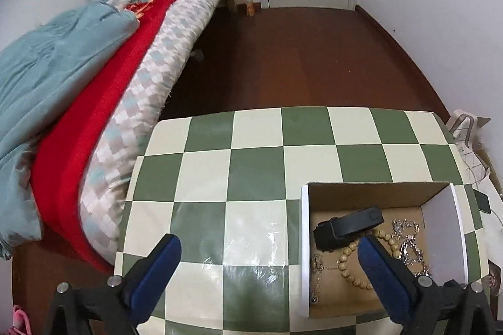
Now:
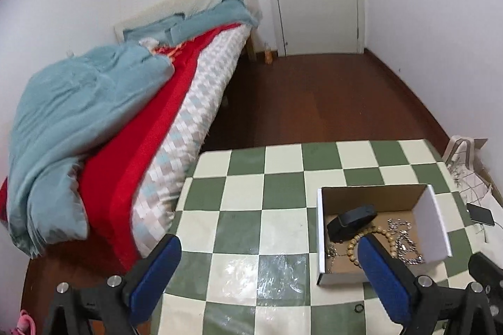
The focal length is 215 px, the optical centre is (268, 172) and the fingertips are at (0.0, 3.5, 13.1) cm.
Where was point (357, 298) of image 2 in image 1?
[347, 323]
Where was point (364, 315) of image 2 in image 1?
out of view
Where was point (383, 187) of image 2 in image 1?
[391, 184]
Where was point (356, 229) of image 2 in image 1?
[353, 235]
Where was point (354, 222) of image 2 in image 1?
[351, 233]
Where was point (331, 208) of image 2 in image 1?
[320, 204]
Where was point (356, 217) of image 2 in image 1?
[355, 227]
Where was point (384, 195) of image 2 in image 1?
[391, 192]
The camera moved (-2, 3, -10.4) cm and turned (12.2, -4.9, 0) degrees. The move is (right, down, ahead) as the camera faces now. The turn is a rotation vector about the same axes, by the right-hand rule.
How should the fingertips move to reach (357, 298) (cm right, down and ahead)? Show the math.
Same point in image 1: (347, 323)
Lens distortion: too large to triangulate
Depth by eye ≈ 24.5 cm
Right of the camera ≈ 12.4 cm
Down from the camera ≈ 17.7 cm
Offset = (right, down, depth) − fingertips = (12.4, 17.7, 24.5) − (0.0, 3.5, 13.1) = (12.4, 14.2, 11.4) cm
If I closed now, would that point be between the fingertips? no
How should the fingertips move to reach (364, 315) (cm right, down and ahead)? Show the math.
Same point in image 1: out of view, so can't triangulate
Depth by eye ≈ 22.5 cm
Right of the camera ≈ 13.1 cm
Down from the camera ≈ 19.7 cm
Offset = (right, down, depth) − fingertips = (13.1, 19.7, 22.5) − (0.0, 3.5, 13.1) = (13.1, 16.2, 9.4) cm
If I closed now, would that point be between the fingertips? no
